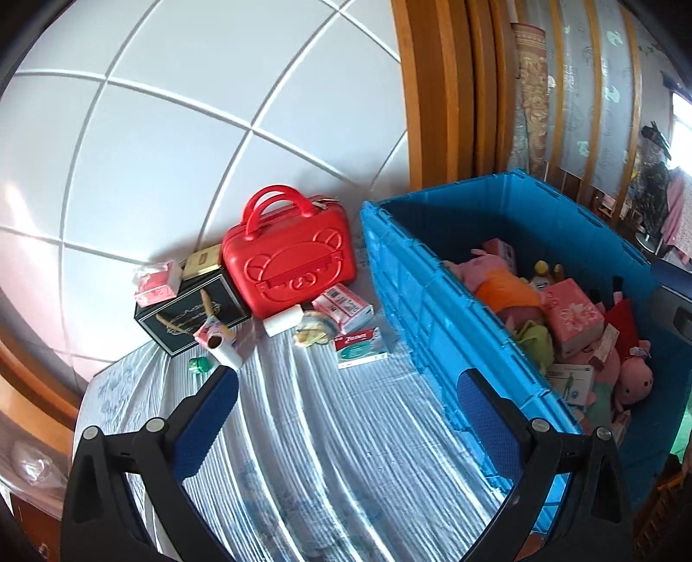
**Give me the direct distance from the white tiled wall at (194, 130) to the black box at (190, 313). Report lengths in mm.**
About 452 millimeters.

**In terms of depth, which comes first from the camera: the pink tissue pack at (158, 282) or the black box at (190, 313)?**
Going with the pink tissue pack.

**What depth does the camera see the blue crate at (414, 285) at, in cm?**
Roughly 32.2 centimeters.

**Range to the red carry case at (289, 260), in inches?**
Looks like 22.7 inches.

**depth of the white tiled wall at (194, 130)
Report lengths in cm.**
It's roughly 45.9 centimeters from the lens.

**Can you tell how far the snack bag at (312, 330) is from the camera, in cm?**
The snack bag at (312, 330) sits about 59.8 centimeters away.

